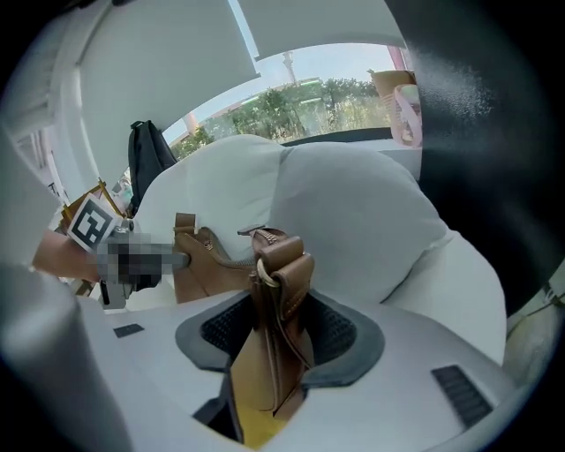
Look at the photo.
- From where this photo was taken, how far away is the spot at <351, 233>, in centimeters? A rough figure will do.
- ~13cm.
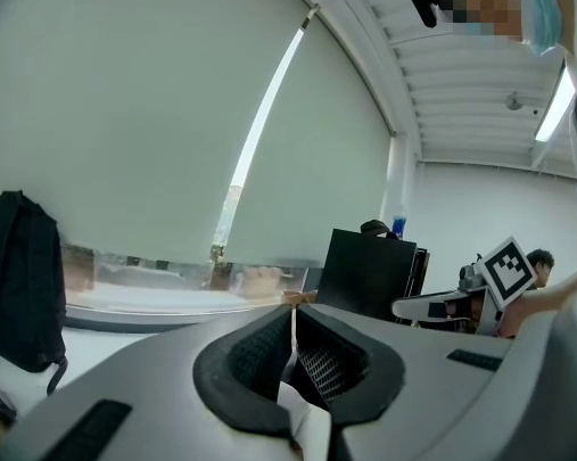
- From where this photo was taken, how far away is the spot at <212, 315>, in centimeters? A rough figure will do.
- ~83cm.
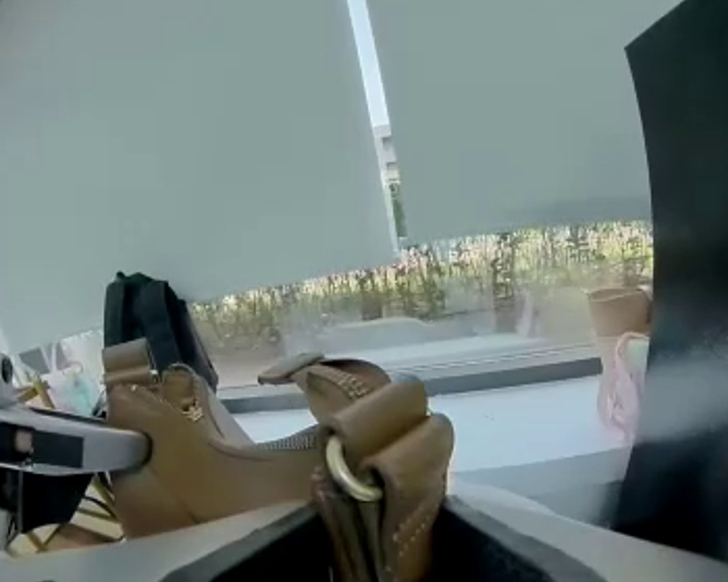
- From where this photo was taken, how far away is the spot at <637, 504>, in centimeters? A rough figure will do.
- ~36cm.
